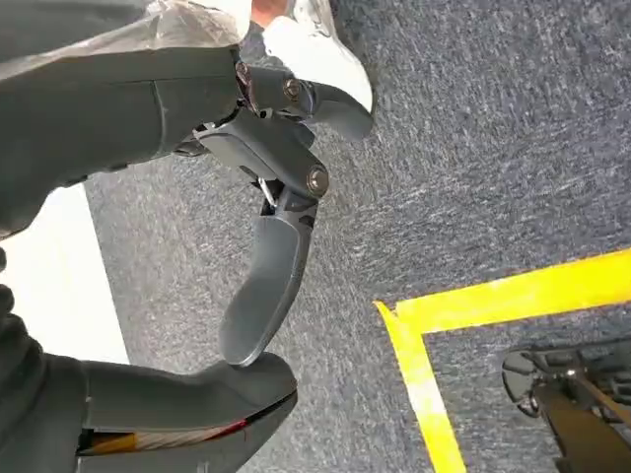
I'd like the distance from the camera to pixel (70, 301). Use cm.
Maybe 142.4cm.

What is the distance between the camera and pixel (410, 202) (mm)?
That's 664mm.

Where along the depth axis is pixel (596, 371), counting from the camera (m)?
0.518m from the camera.

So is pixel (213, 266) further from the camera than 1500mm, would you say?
Nope.

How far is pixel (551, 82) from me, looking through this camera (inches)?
Roughly 20.4in from the viewpoint.

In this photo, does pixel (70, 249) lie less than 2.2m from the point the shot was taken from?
Yep.

